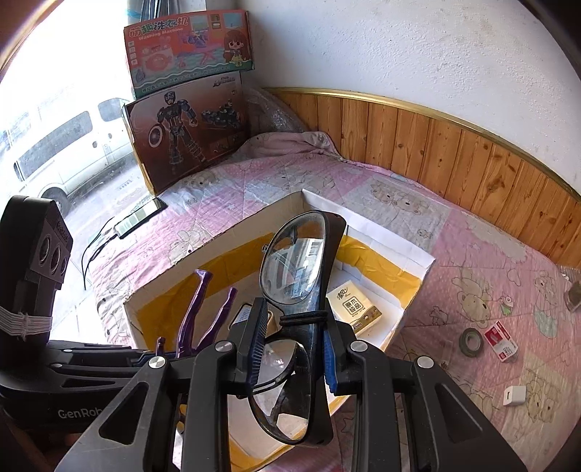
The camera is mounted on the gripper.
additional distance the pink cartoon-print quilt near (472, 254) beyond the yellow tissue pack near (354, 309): 7.6 cm
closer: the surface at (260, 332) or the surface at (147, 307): The surface at (260, 332)
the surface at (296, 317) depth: 10.3 cm
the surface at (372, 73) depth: 44.8 cm
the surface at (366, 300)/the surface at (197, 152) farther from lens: The surface at (197, 152)
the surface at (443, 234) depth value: 41.5 cm
